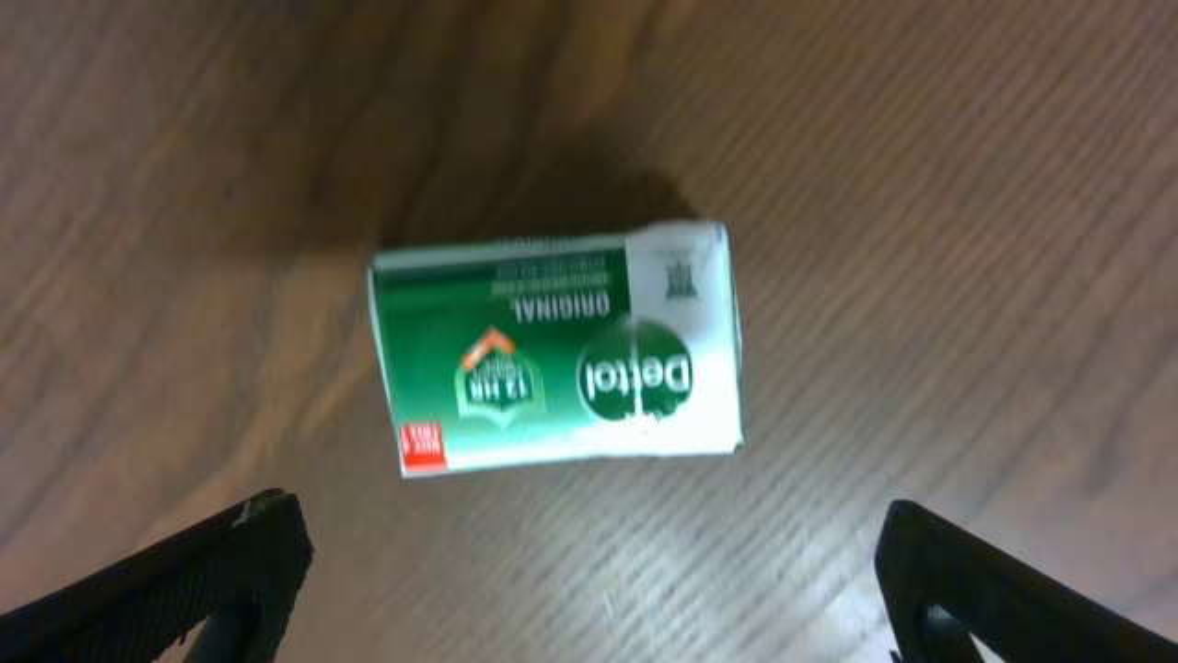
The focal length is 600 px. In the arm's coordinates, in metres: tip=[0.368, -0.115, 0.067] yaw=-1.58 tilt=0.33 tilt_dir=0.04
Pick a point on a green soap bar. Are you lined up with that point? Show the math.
Green soap bar: at (558, 341)
Where the gripper would land: (588, 449)
Offset right in the image ~ -0.007 m
Offset up in the image ~ 0.027 m
Image right, in the arm's axes = (cos(yaw), sin(yaw)) = (cos(-1.58), sin(-1.58)) = (-0.009, -1.000)
Image up, in the arm's axes = (-sin(yaw), cos(yaw)) = (1.000, -0.009)
Move = offset right * image right + offset up * image up = -0.007 * (-0.009, -1.000) + 0.027 * (1.000, -0.009) = (0.027, 0.007) m
Goal = tip + move = (0.368, -0.115) + (0.027, 0.007) = (0.395, -0.108) m
Length of the move = sqrt(0.027**2 + 0.007**2) = 0.028 m
Lined up (within 0.02 m)? 0.028 >= 0.02, so no
